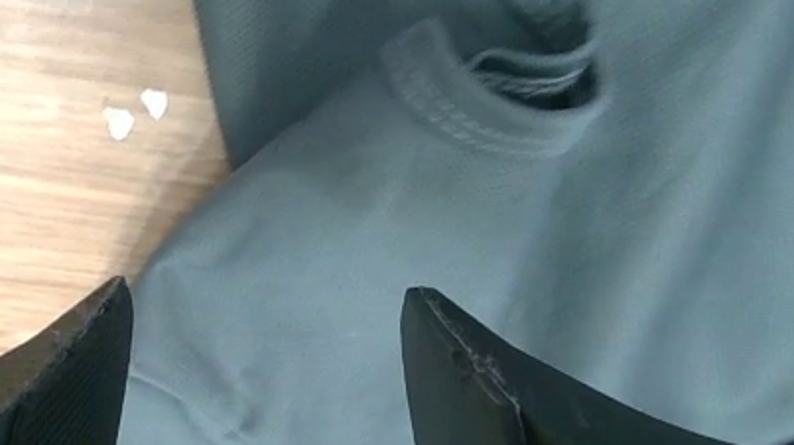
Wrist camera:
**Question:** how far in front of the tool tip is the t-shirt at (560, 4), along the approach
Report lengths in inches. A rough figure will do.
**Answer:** The t-shirt at (560, 4) is 2 inches ahead.

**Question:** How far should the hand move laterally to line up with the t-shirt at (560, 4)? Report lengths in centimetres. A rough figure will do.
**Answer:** 6 centimetres right, more or less.

